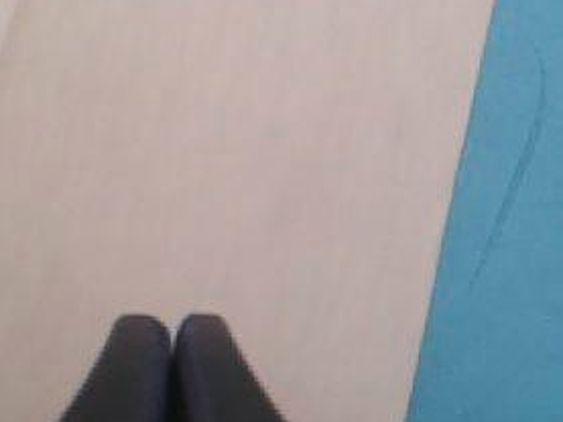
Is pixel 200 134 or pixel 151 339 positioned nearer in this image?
pixel 151 339

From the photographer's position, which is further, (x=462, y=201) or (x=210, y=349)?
(x=462, y=201)

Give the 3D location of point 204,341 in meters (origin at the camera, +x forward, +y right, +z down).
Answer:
(0.110, -0.008, 0.014)

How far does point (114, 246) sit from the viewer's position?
0.676ft

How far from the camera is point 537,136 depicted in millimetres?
216

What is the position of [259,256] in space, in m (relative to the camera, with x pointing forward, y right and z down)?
(0.208, -0.005, 0.009)

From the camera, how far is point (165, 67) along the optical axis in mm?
213

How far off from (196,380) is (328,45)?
12.7 centimetres

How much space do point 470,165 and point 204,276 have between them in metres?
0.060

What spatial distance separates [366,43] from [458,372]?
0.229ft

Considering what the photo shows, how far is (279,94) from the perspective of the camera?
0.213 m

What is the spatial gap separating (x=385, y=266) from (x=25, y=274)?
7.3cm

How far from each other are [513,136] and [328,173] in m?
0.039

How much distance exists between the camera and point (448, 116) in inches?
8.45

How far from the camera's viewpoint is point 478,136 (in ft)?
0.705

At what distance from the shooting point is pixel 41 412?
200 millimetres

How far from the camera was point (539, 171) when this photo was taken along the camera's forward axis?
21.5 centimetres

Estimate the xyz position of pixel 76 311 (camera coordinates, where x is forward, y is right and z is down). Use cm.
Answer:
(20.3, -4.2, 2.1)

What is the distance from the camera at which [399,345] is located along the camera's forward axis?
207mm

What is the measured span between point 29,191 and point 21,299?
0.022 m
